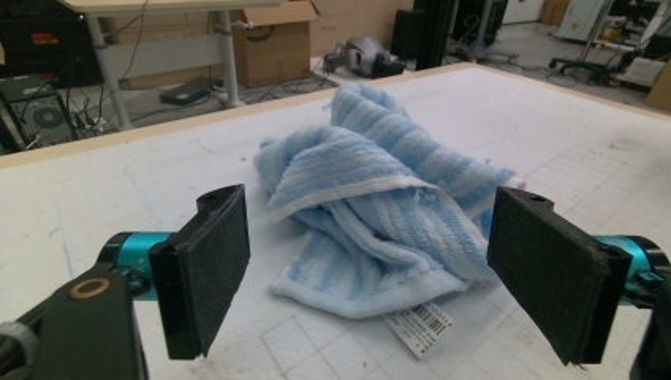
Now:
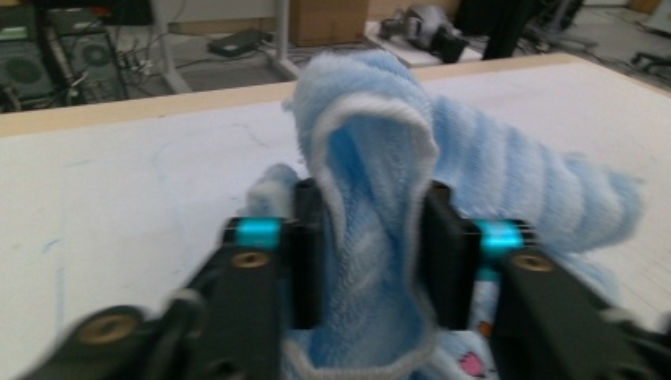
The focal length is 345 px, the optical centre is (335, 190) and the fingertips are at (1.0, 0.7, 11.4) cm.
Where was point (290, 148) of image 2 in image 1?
[233, 151]
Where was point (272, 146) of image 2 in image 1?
[220, 152]
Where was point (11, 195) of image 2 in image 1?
[14, 207]
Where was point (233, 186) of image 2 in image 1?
[191, 180]
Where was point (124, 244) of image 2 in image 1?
[110, 225]
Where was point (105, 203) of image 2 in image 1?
[90, 203]
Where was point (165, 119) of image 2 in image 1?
[130, 143]
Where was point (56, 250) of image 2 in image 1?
[58, 235]
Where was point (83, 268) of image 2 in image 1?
[81, 242]
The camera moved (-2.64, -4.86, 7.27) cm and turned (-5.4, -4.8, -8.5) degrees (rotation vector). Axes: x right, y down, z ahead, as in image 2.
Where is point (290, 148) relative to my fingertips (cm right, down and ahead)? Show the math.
Match in image 1: (233, 151)
Lens distortion: small
With the camera's turn undone = (233, 151) rotated by (5.4, 4.8, 8.5) degrees = (271, 106)
Parallax in y = 106 - 148 = -42 px
Pixels from centre = 106 - 190 = -84 px
Depth = (focal length * move down - pixels from centre * move ahead) / parallax = (345 * (-4.86) - (-84) * 7.27) / (-42) = (-1676.7 - (-610.68)) / (-42) = -1066.02 / (-42) = 25.4 cm
Right of the camera = (x - centre x) * depth / focal length = (290 - 335) * 25.4 / 345 = -3.3 cm
Down from the camera = (y - centre y) * depth / focal length = (148 - 190) * 25.4 / 345 = -3.1 cm
Offset = (right, down, depth) - fingertips = (-3.3, -3.1, 25.4) - (1.0, 0.7, 11.4) = (-4.3, -3.8, 14.0) cm
If I closed now, would that point be between the fingertips? no
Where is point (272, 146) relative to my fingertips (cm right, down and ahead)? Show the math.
Match in image 1: (220, 152)
Lens distortion: small
With the camera's turn undone = (220, 152) rotated by (5.4, 4.8, 8.5) degrees = (259, 106)
Parallax in y = 106 - 146 = -40 px
Pixels from centre = 106 - 190 = -84 px
Depth = (focal length * move down - pixels from centre * move ahead) / parallax = (345 * (-4.86) - (-84) * 7.27) / (-40) = (-1676.7 - (-610.68)) / (-40) = -1066.02 / (-40) = 26.7 cm
Right of the camera = (x - centre x) * depth / focal length = (272 - 335) * 26.7 / 345 = -4.9 cm
Down from the camera = (y - centre y) * depth / focal length = (146 - 190) * 26.7 / 345 = -3.4 cm
Offset = (right, down, depth) - fingertips = (-4.9, -3.4, 26.7) - (1.0, 0.7, 11.4) = (-5.9, -4.1, 15.3) cm
If I closed now, would that point be between the fingertips? no
